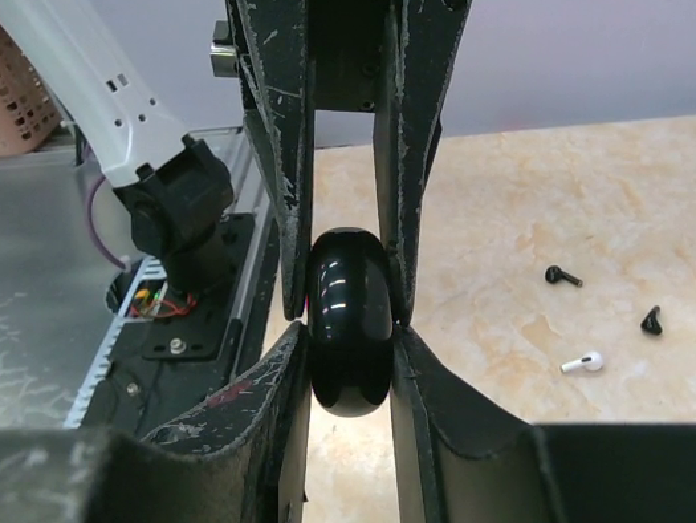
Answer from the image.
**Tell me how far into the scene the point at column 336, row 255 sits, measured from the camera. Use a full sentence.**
The distance between the lens and the point at column 336, row 255 is 0.128m.

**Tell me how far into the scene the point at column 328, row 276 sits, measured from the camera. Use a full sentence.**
The distance between the lens and the point at column 328, row 276 is 0.126m.

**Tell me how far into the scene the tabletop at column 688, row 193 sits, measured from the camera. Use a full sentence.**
The distance between the lens and the tabletop at column 688, row 193 is 0.531m.

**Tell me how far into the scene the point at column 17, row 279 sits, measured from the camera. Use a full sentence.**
The distance between the lens and the point at column 17, row 279 is 0.581m.

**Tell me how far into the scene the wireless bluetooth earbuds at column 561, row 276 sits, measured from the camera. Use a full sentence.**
The distance between the lens and the wireless bluetooth earbuds at column 561, row 276 is 0.469m.

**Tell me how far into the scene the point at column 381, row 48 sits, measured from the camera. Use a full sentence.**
The distance between the lens and the point at column 381, row 48 is 0.155m.

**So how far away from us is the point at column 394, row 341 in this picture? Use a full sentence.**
The distance between the lens and the point at column 394, row 341 is 0.125m.

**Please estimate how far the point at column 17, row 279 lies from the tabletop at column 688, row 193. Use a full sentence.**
The real-world distance between the point at column 17, row 279 and the tabletop at column 688, row 193 is approximately 0.731m.

